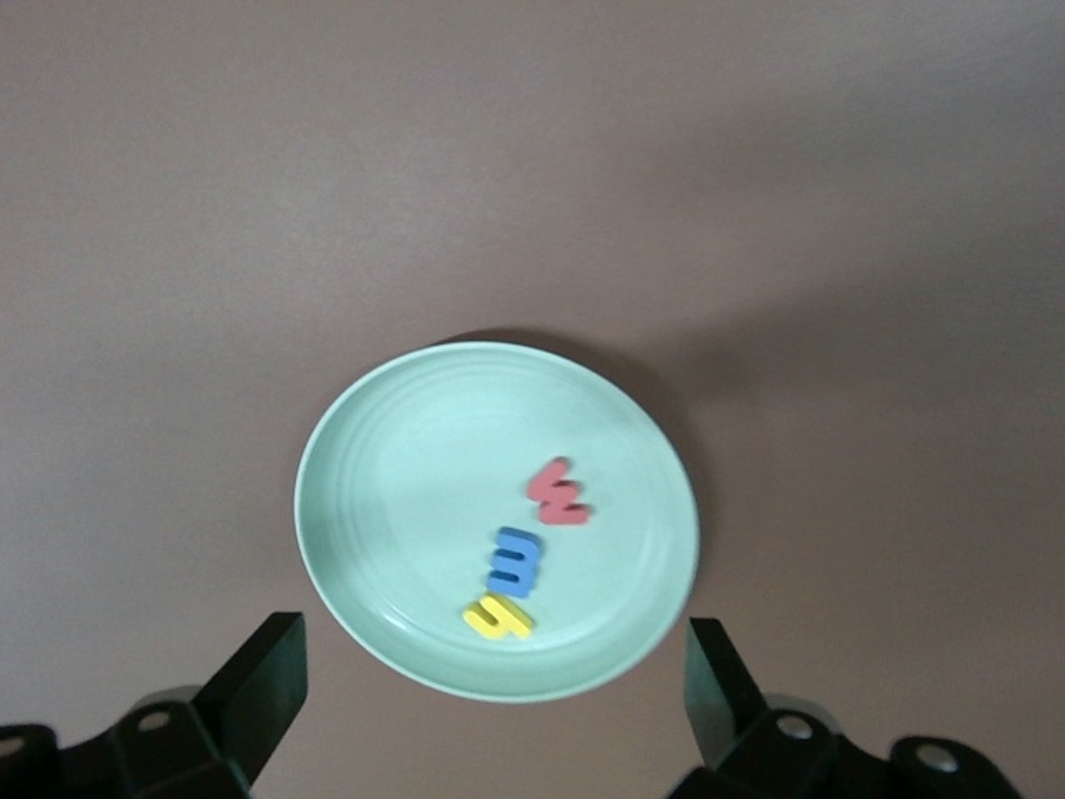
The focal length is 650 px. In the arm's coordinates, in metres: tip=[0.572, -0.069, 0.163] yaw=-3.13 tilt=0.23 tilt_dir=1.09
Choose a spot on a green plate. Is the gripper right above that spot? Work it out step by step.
Green plate: at (416, 483)
Spot straight below the gripper: (552, 438)
Error right in the picture ≈ -0.071 m
Error up in the picture ≈ -0.027 m
Picture right, in the arm's axes = (cos(yaw), sin(yaw)) = (cos(-3.13), sin(-3.13)) = (-1.000, -0.012)
Picture up, in the arm's axes = (-sin(yaw), cos(yaw)) = (0.012, -1.000)
Move = error right · picture right + error up · picture up = -0.071 · (-1.000, -0.012) + (-0.027) · (0.012, -1.000) = (0.071, 0.028) m
Target = tip + move = (0.572, -0.069) + (0.071, 0.028) = (0.643, -0.041) m
Distance to move = √(0.071² + 0.028²) = 0.076 m
Lined up (within 0.02 m)? 0.076 ≥ 0.02, so no
